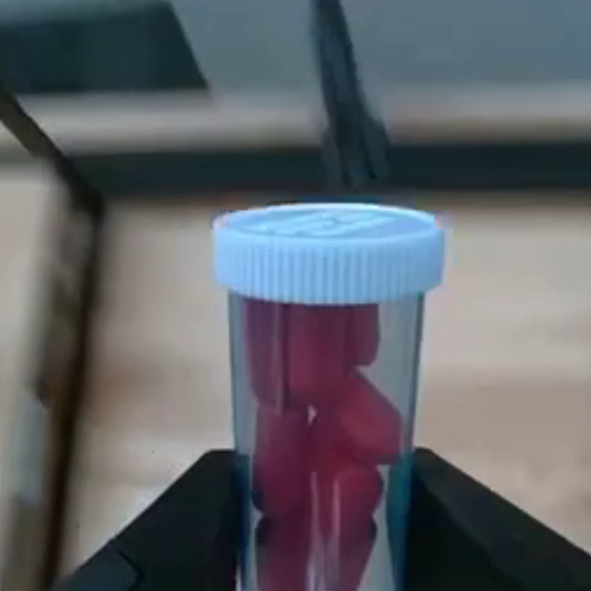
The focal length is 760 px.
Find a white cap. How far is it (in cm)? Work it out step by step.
Location: (330, 253)
Edge pixels: (216, 253), (442, 253)
Size in the image = 442 - 216 = 226 px
True size ≈ 2.3 cm
Distance = focal length · true size / size in the image = 760 · 2.3 / 226 = 7.7 cm
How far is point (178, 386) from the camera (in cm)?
29.5
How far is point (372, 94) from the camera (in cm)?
29.3
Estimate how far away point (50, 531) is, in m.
0.26
